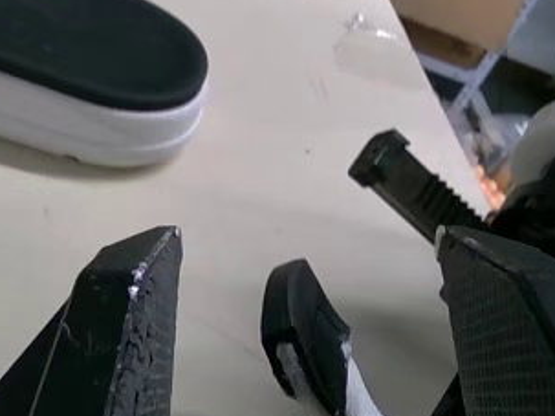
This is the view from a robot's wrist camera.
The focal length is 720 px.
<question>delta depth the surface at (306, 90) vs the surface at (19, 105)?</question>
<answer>4 in</answer>
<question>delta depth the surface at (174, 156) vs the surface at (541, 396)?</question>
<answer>8 in</answer>
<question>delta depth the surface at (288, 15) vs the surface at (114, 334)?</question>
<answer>12 in</answer>
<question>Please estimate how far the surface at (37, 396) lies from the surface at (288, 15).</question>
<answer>14 in</answer>
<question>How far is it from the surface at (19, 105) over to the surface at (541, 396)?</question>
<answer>8 in</answer>
